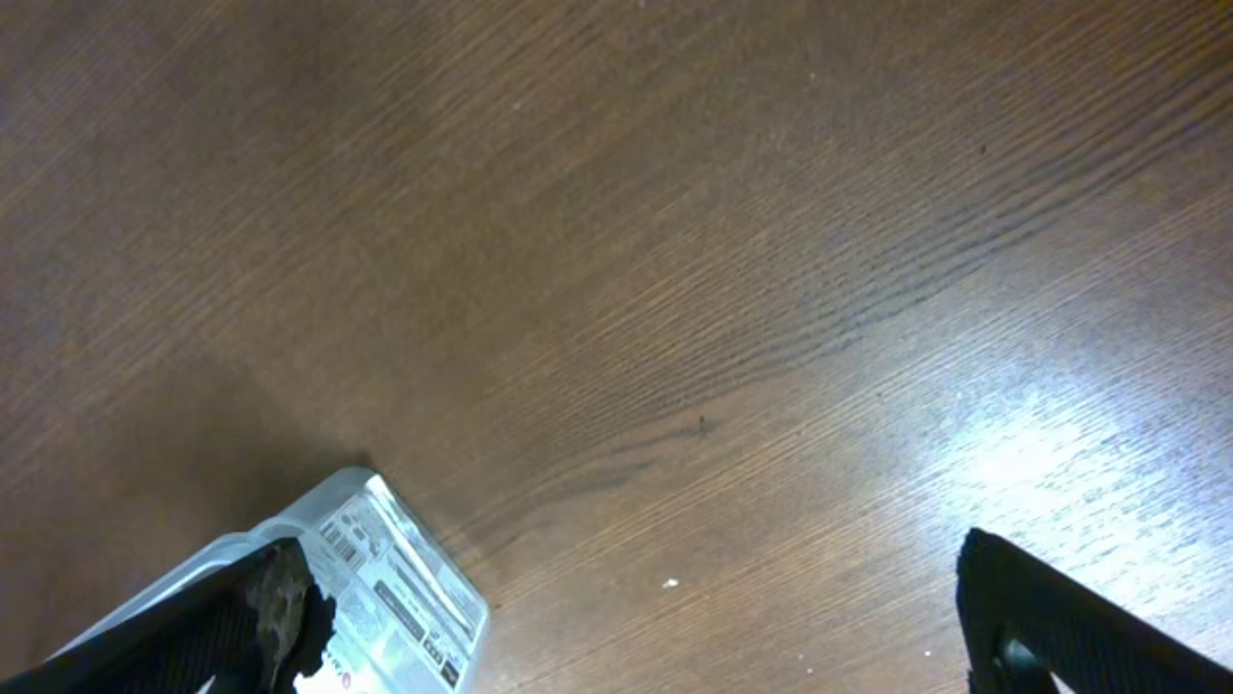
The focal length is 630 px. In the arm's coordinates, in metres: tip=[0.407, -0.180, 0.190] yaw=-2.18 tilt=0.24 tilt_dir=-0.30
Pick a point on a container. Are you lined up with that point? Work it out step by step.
Container: at (413, 615)
Spot straight below the gripper: (645, 335)
Gap right in the image ≈ -0.096 m
Gap up in the image ≈ -0.114 m
Image right, in the arm's axes = (cos(yaw), sin(yaw)) = (cos(-2.18), sin(-2.18)) = (-0.572, -0.820)
Image up, in the arm's axes = (-sin(yaw), cos(yaw)) = (0.820, -0.572)
Move = gap right × image right + gap up × image up = -0.096 × (-0.572, -0.820) + (-0.114) × (0.820, -0.572) = (-0.039, 0.144) m
New position = tip + move = (0.407, -0.180) + (-0.039, 0.144) = (0.368, -0.036) m
Length of the move = √((-0.039)² + 0.144²) = 0.149 m
Lined up (within 0.02 m)? 0.149 ≥ 0.02, so no
